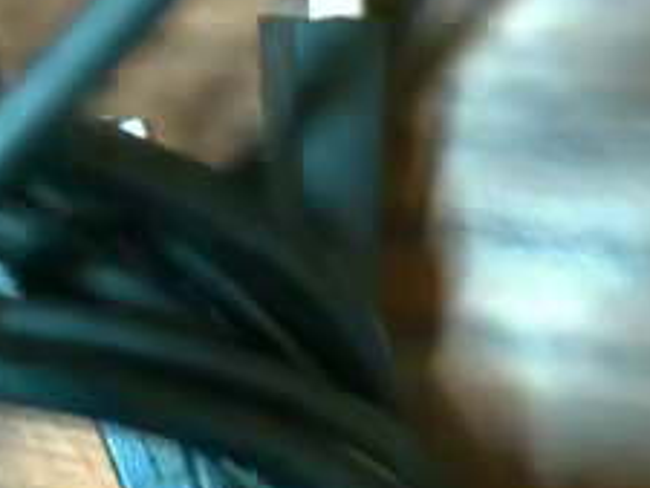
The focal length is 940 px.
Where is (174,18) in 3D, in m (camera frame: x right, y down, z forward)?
(-0.016, -0.023, 0.097)

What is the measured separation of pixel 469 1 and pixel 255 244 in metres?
0.030

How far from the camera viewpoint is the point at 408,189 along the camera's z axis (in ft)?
0.296

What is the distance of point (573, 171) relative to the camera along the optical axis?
8.4 centimetres

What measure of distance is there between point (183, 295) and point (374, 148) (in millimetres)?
22

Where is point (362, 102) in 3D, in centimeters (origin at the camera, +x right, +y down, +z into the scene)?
(0.3, -1.2, 8.3)

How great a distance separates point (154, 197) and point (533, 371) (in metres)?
0.039

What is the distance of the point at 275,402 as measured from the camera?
0.247 feet

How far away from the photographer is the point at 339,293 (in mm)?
81

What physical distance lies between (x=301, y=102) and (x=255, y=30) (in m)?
0.016

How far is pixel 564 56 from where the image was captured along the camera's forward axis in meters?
0.083

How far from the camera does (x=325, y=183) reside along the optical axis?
0.084 metres

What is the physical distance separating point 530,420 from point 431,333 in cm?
1.2

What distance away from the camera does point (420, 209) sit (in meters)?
0.090

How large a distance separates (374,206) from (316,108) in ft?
0.034

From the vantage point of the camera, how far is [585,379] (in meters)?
0.086

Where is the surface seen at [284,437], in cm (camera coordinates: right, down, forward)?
(-0.3, 1.5, 7.4)

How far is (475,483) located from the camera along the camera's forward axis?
9.1 cm
